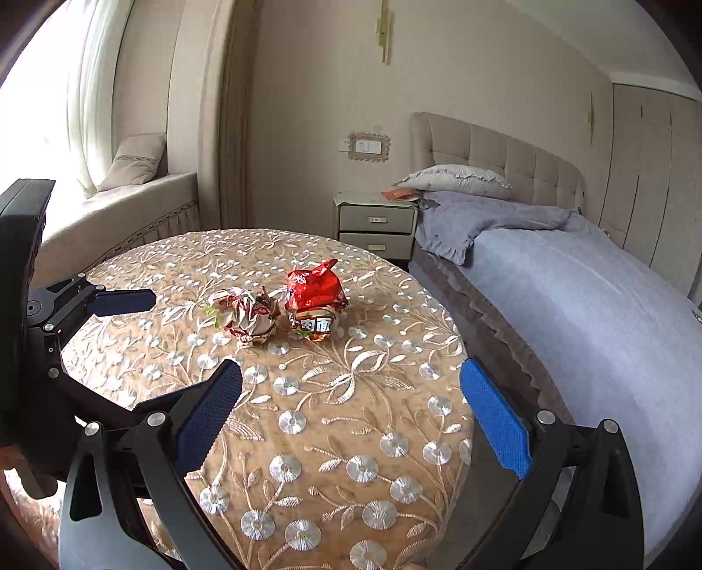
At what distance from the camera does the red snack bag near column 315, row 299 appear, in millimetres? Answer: I'd estimate 311 mm.
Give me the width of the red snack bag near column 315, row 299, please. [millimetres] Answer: It's about 72 mm across.
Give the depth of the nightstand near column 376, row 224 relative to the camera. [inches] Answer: 60.4 in from the camera.
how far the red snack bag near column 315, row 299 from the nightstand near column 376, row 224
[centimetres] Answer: Close to 129.5 cm.
